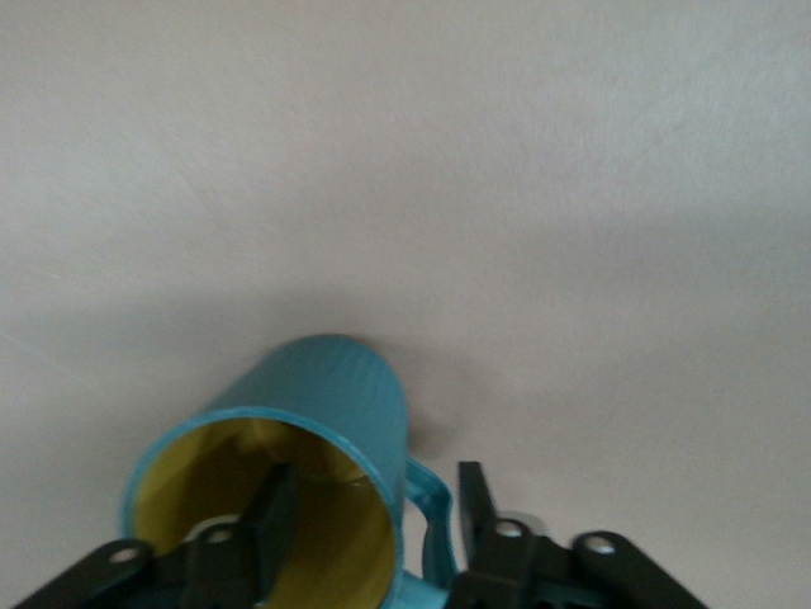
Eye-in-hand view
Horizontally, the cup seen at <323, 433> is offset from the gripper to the left.
